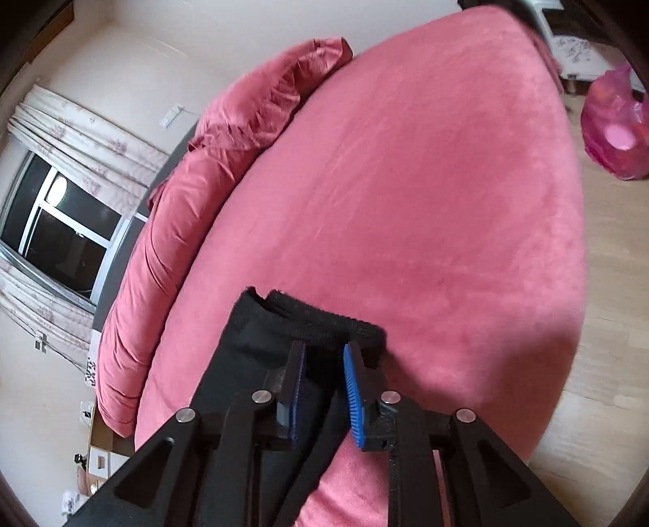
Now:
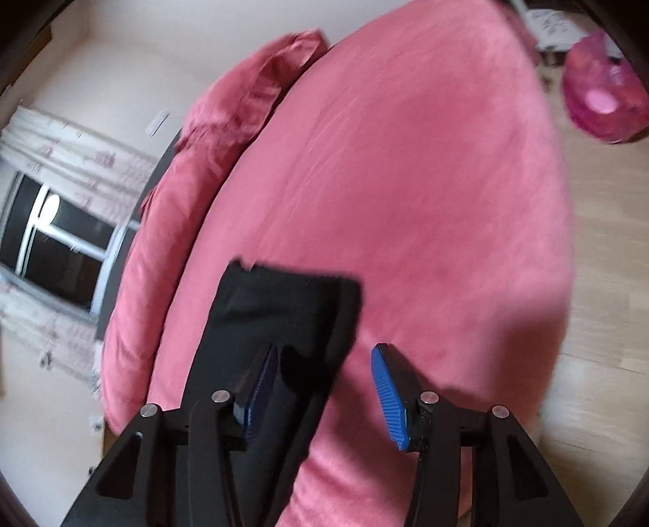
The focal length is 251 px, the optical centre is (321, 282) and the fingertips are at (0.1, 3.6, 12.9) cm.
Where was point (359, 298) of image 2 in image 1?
[385, 348]
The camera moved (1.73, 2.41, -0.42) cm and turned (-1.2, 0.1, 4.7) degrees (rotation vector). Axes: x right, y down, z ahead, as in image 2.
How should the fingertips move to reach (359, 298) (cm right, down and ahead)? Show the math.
Match in image 1: (385, 348)
Lens distortion: small
Without the rotation = (385, 348) rotated by (1.2, -0.1, -4.7) degrees = (389, 337)
Disparity in y = 337 - 298 = 39 px
Pixels from centre = 337 - 282 = 55 px
Depth = (focal length × move down - pixels from centre × move ahead) / disparity = (251 × 2.41 - 55 × (-0.42)) / 39 = (604.91 - (-23.1)) / 39 = 628.01 / 39 = 16.1 cm
Right of the camera = (x - centre x) × depth / focal length = (359 - 321) × 16.1 / 251 = 2.4 cm
Down from the camera = (y - centre y) × depth / focal length = (298 - 282) × 16.1 / 251 = 1.0 cm
From the fingertips = (right, down, depth) - fingertips = (2.4, 1.0, 16.1) - (0.1, 3.6, 12.9) = (2.3, -2.6, 3.2) cm
If I closed now, would that point be between the fingertips? no
